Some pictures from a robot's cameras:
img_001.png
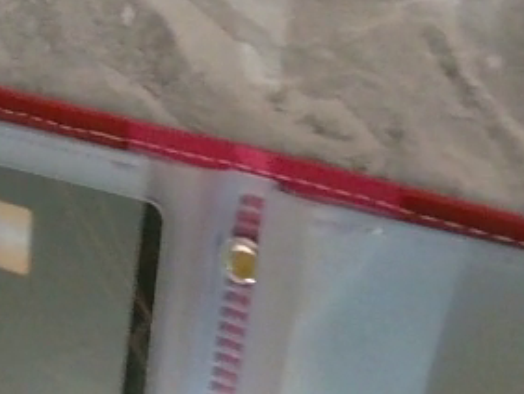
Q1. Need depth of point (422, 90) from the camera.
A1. 9.4 cm

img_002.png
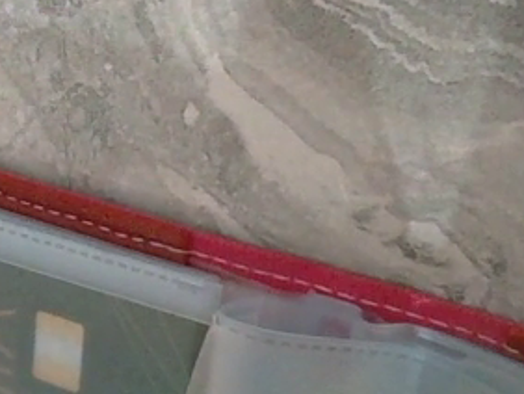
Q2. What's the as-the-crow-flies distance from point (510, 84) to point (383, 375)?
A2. 3.8 cm

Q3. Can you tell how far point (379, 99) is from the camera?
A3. 9.0 cm

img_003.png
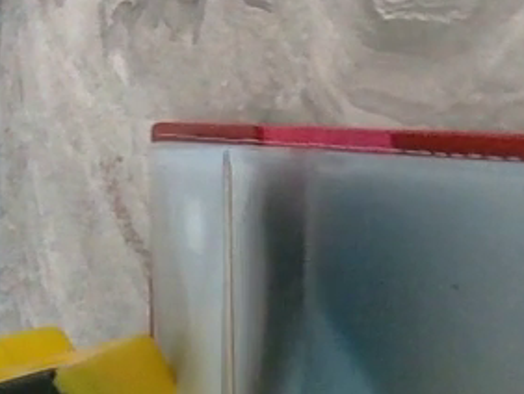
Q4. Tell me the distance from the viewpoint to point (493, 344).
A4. 8.4 cm

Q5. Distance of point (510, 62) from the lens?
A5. 9.2 cm

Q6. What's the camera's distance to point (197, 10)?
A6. 18.2 cm

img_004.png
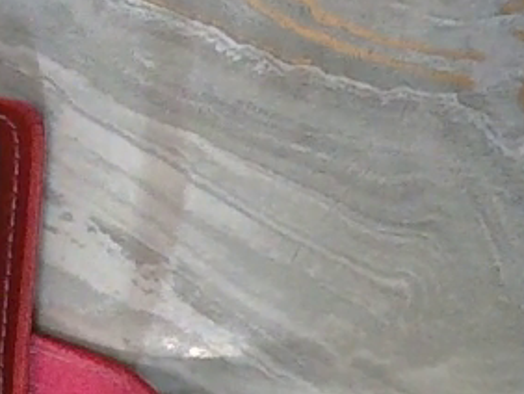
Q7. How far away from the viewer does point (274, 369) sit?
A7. 11.4 cm

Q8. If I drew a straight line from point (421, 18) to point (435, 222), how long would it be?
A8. 2.8 cm

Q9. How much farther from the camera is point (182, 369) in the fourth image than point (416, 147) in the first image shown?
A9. 2.5 cm

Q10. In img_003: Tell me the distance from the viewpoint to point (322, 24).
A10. 13.1 cm

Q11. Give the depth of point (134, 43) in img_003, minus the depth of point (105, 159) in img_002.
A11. 12.2 cm

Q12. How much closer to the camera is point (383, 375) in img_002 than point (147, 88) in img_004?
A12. 2.3 cm

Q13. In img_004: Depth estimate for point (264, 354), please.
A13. 11.5 cm

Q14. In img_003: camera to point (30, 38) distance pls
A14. 39.6 cm

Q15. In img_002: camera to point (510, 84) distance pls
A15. 8.4 cm

